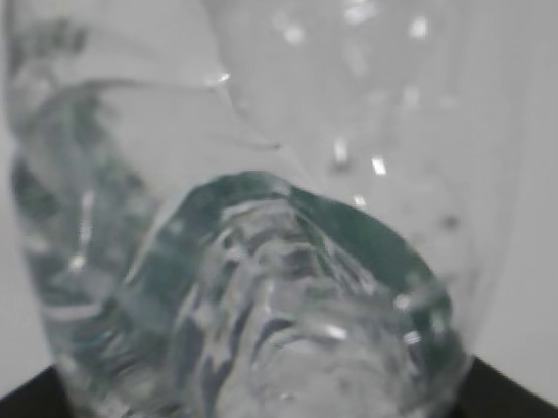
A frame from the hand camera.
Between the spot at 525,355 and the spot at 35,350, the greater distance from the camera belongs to the spot at 525,355.
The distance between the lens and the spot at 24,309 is 25.7 centimetres.
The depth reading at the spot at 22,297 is 26.0 centimetres.
